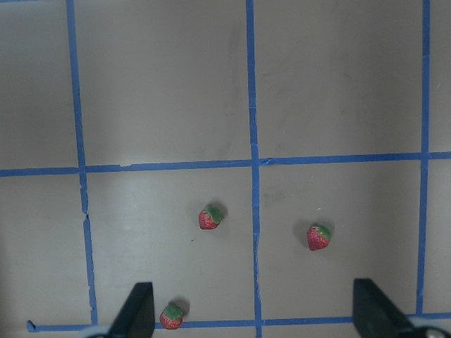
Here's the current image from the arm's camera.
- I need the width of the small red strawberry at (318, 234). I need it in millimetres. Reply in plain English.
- The estimated width of the small red strawberry at (318, 234) is 30 millimetres.
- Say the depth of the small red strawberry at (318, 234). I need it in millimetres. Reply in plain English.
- The scene depth at the small red strawberry at (318, 234) is 444 millimetres.
